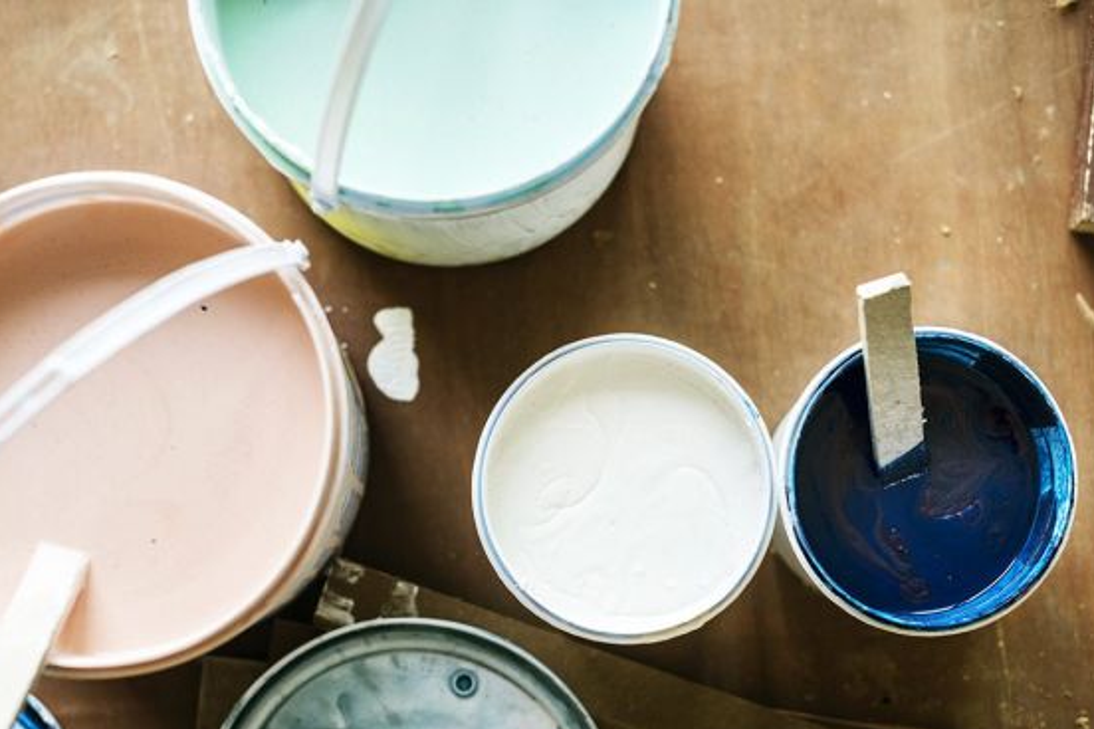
Estimate the distance from the camera to the small blue paint can located at 936,510. (Unit: mm) Leave out the unit.
=> 683
What is the depth value of the wooden stir stick located at 892,377 in mm? Leave out the unit.
=> 659
The paint can located at 623,490 from the wooden stir stick located at 892,377, distance in mm? Leave out the unit.
=> 102
Tell me the distance between the camera and the surface at 664,583. (Unit: mm) Leave out the unit.
=> 683
Please tell me the depth of the paint can located at 623,490 as seen from the camera. (Unit: mm) Leave out the unit.
=> 686
Find the distance between the surface at 664,583 and the small blue paint can located at 936,510. (Unit: mm) Leave out the unit.
=> 100
Now find how far the can handle located at 62,379 is from the surface at 1051,361. (Unit: mm) Leave out the unit.
=> 368
